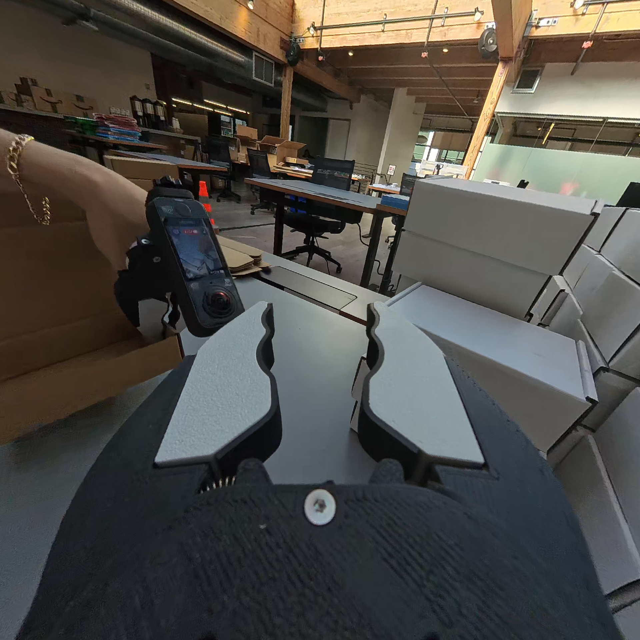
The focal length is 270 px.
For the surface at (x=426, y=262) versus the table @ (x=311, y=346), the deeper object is the table @ (x=311, y=346).
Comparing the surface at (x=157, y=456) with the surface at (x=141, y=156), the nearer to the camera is the surface at (x=157, y=456).
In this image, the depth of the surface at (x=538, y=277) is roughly 251 millimeters.
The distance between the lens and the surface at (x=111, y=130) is 3297 millimeters.
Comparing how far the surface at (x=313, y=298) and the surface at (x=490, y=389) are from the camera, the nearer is the surface at (x=490, y=389).
